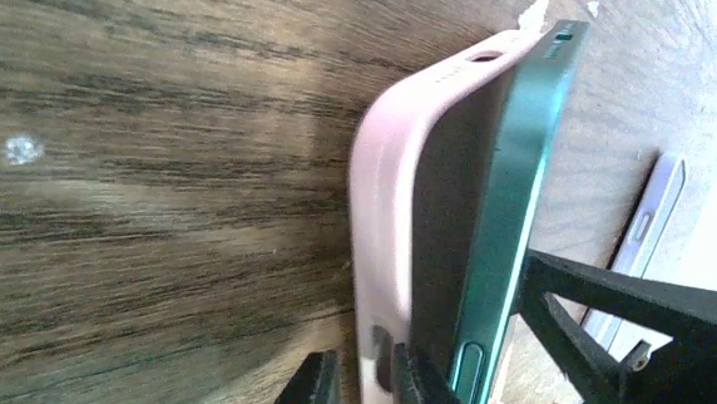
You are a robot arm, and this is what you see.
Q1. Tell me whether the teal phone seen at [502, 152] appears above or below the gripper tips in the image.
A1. In the image, the teal phone seen at [502, 152] is above the gripper tips.

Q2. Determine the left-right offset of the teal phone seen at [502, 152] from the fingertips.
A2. Something like 0.8in to the right.

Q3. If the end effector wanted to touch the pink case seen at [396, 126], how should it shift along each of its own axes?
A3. The gripper should go 0.2in to the right, 1.9in up and 0.3in forward.

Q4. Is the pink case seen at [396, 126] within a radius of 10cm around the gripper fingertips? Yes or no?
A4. yes

